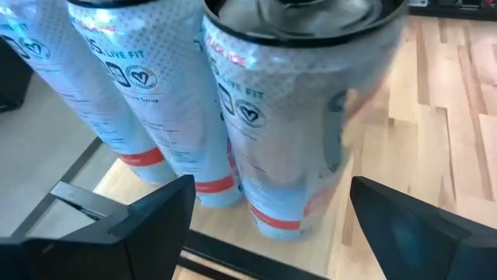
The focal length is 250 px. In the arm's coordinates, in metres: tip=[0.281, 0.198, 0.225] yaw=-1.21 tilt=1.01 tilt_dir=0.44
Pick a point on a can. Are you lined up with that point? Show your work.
Can: at (299, 78)
Where the gripper would land if it went straight down: (273, 186)
Offset right in the picture ≈ 0.009 m
Offset up in the picture ≈ -0.004 m
Picture right, in the arm's axes = (cos(yaw), sin(yaw)) = (cos(-1.21), sin(-1.21)) = (0.353, -0.936)
Picture up, in the arm's axes = (-sin(yaw), cos(yaw)) = (0.936, 0.353)
Move = offset right * picture right + offset up * picture up = 0.009 * (0.353, -0.936) + (-0.004) * (0.936, 0.353) = (-0.001, -0.010) m
Target = tip + move = (0.281, 0.198) + (-0.001, -0.010) = (0.280, 0.188) m
Length of the move = sqrt((-0.001)^2 + (-0.010)^2) = 0.010 m
Lined up (within 0.02 m)? 0.010 < 0.02, so yes
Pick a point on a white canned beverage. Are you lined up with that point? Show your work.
White canned beverage: at (39, 33)
Where the gripper would land if it went straight down: (273, 186)
Offset right in the picture ≈ -0.086 m
Offset up in the picture ≈ 0.042 m
Picture right, in the arm's axes = (cos(yaw), sin(yaw)) = (cos(-1.21), sin(-1.21)) = (0.353, -0.936)
Picture up, in the arm's axes = (-sin(yaw), cos(yaw)) = (0.936, 0.353)
Move = offset right * picture right + offset up * picture up = -0.086 * (0.353, -0.936) + 0.042 * (0.936, 0.353) = (0.009, 0.095) m
Target = tip + move = (0.281, 0.198) + (0.009, 0.095) = (0.290, 0.293) m
Length of the move = sqrt(0.009^2 + 0.095^2) = 0.095 m
Lined up (within 0.02 m)? 0.095 >= 0.02, so no
